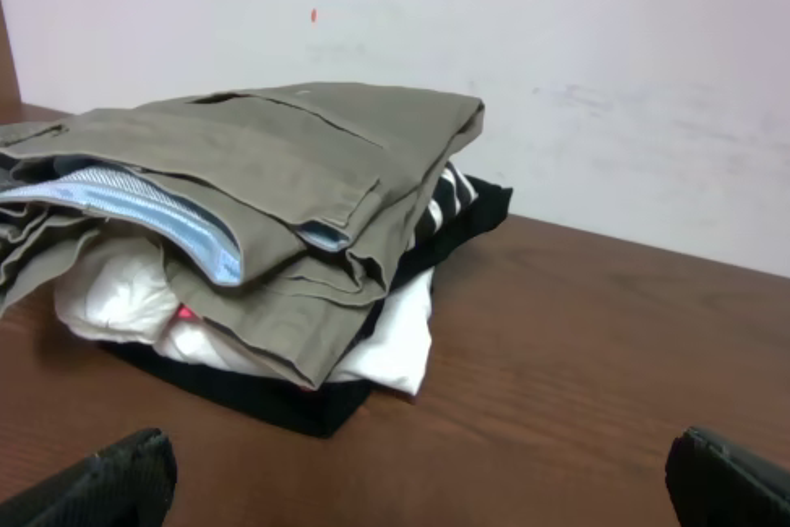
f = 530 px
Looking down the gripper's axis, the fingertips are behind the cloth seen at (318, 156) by 19.8 cm.
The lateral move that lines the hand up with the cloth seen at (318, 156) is 5.5 cm left.
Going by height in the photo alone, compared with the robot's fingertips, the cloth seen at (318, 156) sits higher.
